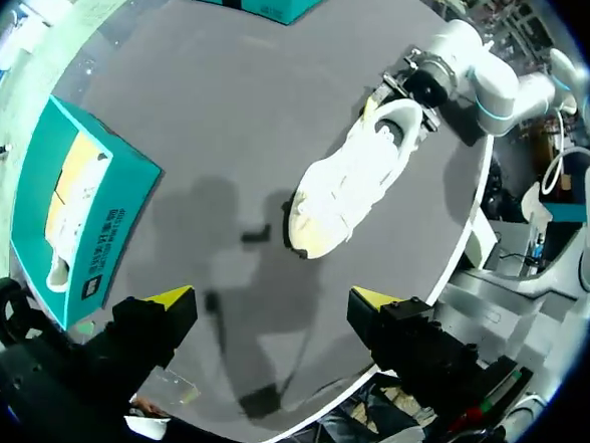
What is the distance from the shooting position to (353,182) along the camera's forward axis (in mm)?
272

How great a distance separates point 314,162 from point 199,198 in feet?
0.664

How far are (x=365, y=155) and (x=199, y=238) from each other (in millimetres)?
290

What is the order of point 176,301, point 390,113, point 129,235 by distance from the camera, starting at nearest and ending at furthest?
point 176,301 < point 390,113 < point 129,235

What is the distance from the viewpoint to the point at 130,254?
31.5cm

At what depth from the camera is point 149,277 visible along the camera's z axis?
12.76 inches

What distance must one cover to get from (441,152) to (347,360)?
1.686 feet

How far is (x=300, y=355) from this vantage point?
0.377 metres

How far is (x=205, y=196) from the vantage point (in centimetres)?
32.8

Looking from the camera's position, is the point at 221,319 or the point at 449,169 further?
the point at 449,169

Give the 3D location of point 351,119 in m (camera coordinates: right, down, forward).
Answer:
(0.106, -0.186, 0.348)

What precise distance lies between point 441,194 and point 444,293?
462mm

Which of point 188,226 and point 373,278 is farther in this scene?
point 373,278

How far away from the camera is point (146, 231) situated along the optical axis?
1.040ft

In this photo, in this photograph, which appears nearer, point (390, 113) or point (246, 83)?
point (390, 113)

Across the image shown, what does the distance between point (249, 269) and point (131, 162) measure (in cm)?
25.4

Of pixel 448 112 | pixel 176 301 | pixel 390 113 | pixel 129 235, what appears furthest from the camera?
pixel 448 112

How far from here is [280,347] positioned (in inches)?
14.55

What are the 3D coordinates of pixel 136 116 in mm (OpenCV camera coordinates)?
(-305, -204, 290)

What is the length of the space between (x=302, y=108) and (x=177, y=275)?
1.219 ft

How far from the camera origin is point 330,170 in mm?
283

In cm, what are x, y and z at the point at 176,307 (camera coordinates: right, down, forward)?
(-5.1, 3.8, 7.7)

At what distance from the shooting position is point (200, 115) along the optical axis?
31.2cm
